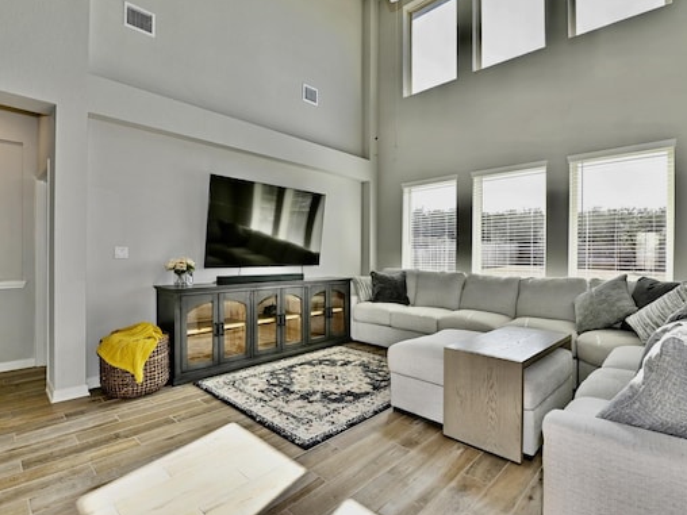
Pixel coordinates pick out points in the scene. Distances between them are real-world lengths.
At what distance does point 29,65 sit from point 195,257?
2084 millimetres

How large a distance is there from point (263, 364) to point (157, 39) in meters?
3.46

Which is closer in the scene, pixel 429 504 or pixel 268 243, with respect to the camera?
pixel 429 504

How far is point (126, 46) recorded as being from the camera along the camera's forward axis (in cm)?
353

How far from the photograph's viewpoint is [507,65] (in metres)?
4.88

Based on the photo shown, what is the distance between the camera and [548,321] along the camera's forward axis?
3881mm

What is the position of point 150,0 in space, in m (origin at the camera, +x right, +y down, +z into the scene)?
(-1.91, -2.54, 3.68)

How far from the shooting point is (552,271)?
4.52 meters

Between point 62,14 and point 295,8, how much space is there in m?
3.03

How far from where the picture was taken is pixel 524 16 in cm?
480

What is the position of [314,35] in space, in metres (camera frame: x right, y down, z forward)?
(-0.42, -3.08, 5.35)

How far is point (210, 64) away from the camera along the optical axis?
13.7 feet

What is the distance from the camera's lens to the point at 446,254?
5378 millimetres

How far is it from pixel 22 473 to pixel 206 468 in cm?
99

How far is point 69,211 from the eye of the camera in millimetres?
2958

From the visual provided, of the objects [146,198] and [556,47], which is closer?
[146,198]

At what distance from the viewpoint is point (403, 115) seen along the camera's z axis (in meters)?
5.82

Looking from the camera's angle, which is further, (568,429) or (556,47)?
(556,47)

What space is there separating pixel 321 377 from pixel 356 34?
17.2 ft

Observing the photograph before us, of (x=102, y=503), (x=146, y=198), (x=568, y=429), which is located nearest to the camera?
(x=568, y=429)

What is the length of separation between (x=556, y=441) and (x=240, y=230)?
355 centimetres

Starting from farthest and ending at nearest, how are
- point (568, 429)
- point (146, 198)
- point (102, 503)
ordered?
1. point (146, 198)
2. point (102, 503)
3. point (568, 429)

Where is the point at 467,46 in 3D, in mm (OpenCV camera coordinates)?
(1604, -2773, 5229)
